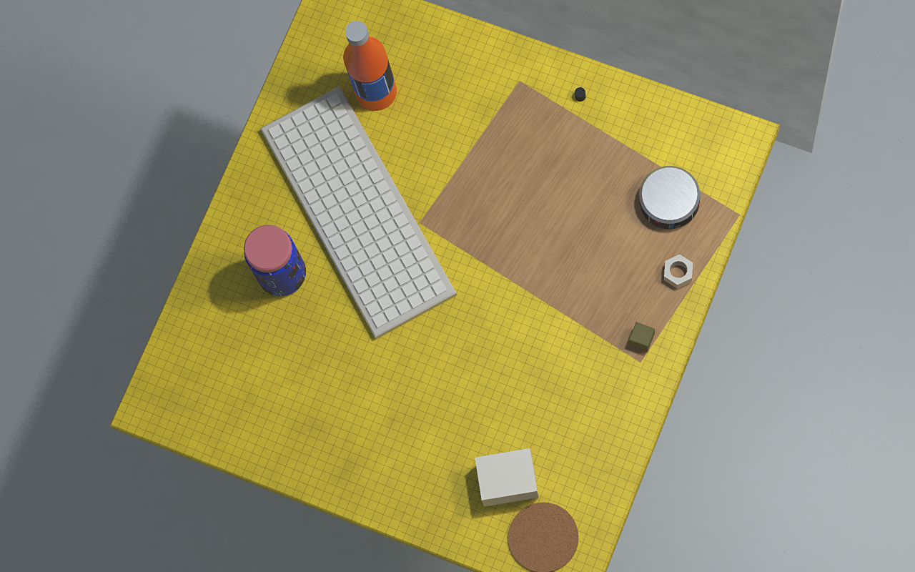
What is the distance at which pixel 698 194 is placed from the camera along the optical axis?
3.20 meters

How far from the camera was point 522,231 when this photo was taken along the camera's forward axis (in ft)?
10.64

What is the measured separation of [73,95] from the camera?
4224mm

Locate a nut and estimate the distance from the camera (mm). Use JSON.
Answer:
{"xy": [681, 262], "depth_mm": 3195}

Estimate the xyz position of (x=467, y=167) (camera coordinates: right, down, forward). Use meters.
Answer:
(0.014, -0.169, 3.275)

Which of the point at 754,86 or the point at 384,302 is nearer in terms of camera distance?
the point at 384,302

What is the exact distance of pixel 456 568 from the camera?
392.5 centimetres

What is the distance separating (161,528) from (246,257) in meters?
1.00

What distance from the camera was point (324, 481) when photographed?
316.9 centimetres

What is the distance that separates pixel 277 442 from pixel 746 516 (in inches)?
41.24

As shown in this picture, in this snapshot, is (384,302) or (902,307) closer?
(384,302)

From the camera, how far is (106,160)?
13.724 ft

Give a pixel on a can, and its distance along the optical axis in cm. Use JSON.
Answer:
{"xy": [669, 197], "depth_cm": 320.1}

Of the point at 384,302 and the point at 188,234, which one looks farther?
the point at 188,234

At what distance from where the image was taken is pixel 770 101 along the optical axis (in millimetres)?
3913

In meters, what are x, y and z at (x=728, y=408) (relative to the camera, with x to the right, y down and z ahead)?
(0.469, 0.212, 3.961)

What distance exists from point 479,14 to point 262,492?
0.93 m

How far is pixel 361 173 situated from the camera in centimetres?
326.9

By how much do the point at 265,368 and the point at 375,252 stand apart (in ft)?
0.74
